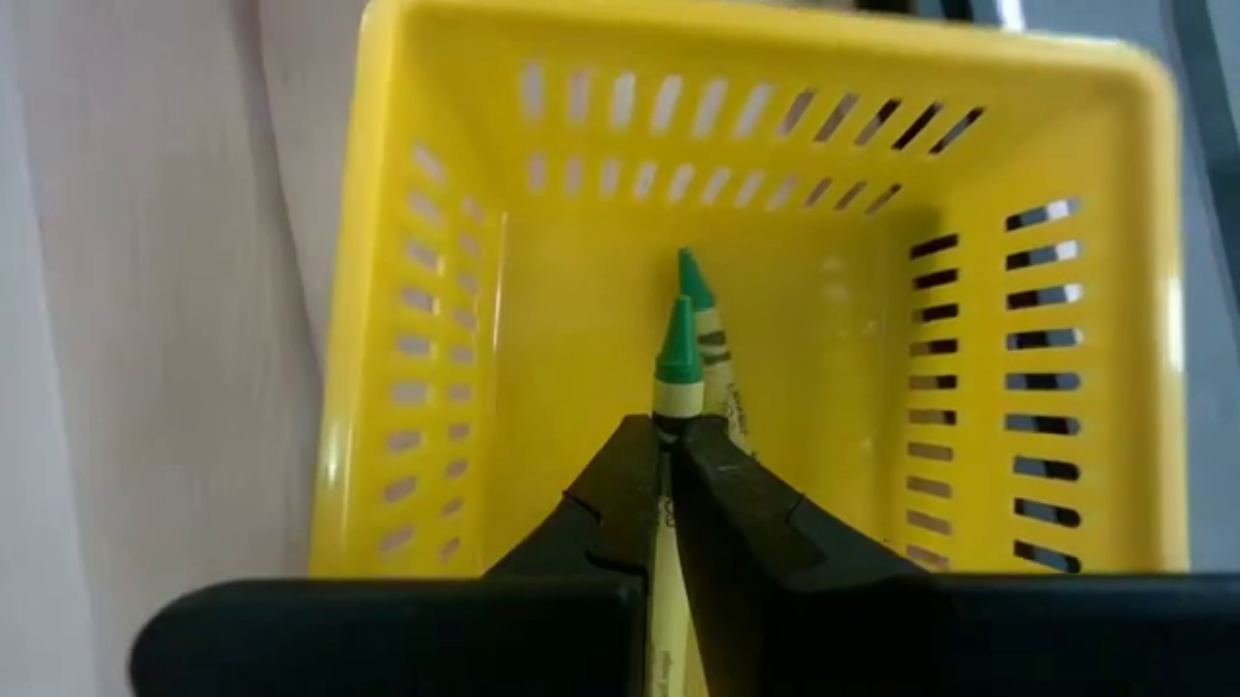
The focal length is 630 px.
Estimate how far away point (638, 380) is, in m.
0.125
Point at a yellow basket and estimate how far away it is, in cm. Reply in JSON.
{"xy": [905, 173], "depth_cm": 11.6}
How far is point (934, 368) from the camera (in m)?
0.119
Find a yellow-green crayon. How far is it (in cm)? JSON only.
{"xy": [721, 403], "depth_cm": 11.6}
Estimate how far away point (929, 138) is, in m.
0.106
